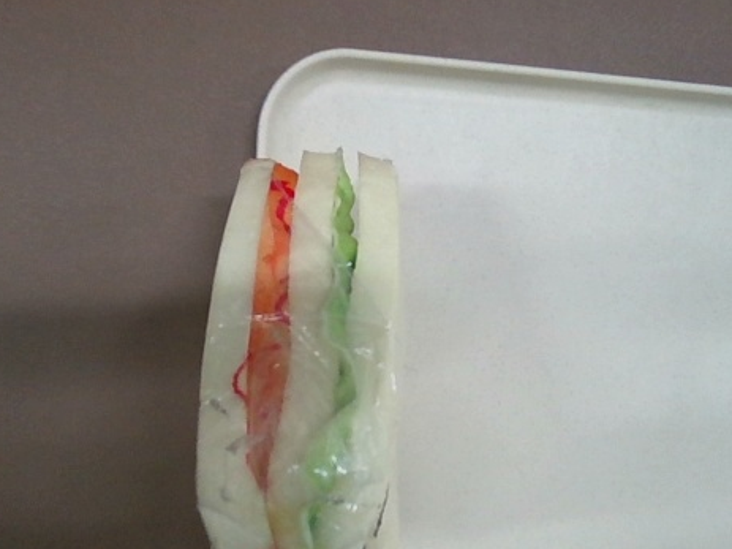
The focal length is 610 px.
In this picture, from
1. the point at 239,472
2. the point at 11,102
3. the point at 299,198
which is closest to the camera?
the point at 239,472

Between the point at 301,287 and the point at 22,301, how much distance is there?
15.7 cm

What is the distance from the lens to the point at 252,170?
0.644 feet

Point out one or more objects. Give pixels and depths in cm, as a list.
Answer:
- tray (620, 350): 26.5 cm
- bare tabletop (52, 222): 25.3 cm

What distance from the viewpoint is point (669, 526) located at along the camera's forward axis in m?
0.272

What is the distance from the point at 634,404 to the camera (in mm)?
267

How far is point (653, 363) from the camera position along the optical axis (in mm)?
266

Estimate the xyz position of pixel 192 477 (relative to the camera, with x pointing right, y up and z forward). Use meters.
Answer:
(-0.074, -0.087, 0.262)

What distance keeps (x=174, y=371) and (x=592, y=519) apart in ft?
0.643

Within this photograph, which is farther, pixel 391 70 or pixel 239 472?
pixel 391 70

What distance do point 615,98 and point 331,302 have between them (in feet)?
0.568

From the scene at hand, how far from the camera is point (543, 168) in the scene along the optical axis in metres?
0.258

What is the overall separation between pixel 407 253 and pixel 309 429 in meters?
0.134

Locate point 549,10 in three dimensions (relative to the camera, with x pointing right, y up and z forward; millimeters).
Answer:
(77, 110, 256)

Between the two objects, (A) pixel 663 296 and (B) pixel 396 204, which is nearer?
(B) pixel 396 204

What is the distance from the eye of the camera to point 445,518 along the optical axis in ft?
0.873

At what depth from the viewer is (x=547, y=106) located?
0.256 metres

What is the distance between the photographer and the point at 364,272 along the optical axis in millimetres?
164
